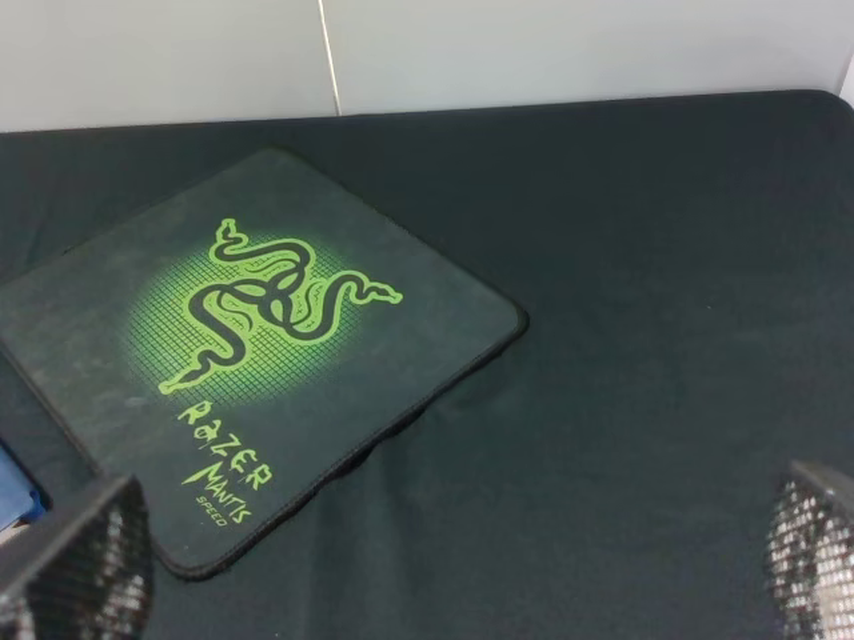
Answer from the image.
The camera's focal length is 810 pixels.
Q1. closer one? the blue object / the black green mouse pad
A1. blue object

